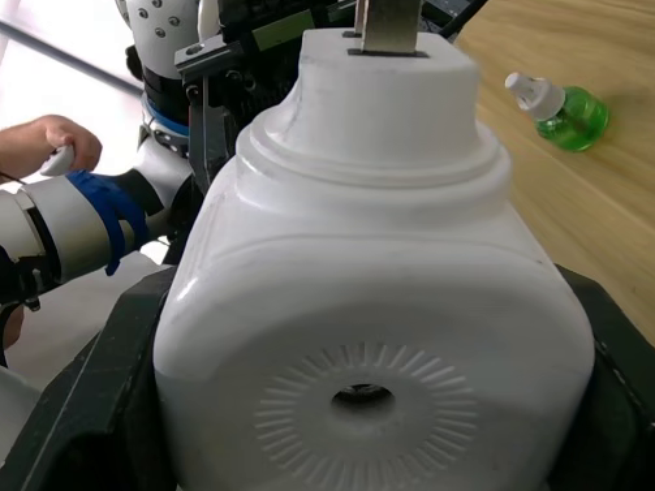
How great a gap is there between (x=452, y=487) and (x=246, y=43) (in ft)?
0.470

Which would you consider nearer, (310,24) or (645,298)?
(310,24)

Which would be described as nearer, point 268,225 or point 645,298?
point 268,225

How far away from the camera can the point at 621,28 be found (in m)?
0.427

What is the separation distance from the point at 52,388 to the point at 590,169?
1.400ft

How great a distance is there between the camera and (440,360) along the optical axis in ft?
0.215

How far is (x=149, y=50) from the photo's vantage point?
254mm

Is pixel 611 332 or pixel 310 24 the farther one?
pixel 310 24

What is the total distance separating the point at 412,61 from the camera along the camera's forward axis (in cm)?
6.0

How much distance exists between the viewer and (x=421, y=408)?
6.9 centimetres

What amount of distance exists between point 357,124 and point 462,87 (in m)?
0.013

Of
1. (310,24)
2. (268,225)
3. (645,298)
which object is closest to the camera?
(268,225)

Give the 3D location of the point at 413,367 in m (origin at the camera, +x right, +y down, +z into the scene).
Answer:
(0.011, 0.015, 0.066)

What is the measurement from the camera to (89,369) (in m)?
0.064

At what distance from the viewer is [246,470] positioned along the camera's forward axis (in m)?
0.074

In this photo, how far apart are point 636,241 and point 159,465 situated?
37.2 cm

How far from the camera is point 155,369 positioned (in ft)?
0.210

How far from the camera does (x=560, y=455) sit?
0.245ft

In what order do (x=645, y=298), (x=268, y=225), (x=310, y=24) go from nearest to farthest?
(x=268, y=225), (x=310, y=24), (x=645, y=298)

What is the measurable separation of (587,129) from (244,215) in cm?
40.1

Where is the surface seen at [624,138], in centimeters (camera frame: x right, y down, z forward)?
(22.3, -8.0, 39.0)

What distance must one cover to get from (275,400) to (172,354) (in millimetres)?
15

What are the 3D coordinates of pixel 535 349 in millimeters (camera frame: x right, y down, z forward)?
(25, 13, 64)
